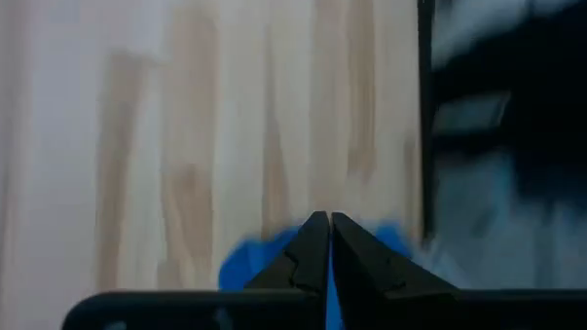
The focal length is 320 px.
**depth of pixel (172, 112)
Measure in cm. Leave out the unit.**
26.1

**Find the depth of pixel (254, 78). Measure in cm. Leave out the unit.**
28.9

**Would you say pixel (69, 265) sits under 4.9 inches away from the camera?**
No.

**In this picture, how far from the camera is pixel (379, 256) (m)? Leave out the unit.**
0.071

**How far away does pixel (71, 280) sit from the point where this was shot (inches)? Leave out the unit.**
9.0

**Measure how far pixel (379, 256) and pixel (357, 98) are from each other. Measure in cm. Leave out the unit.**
27.9

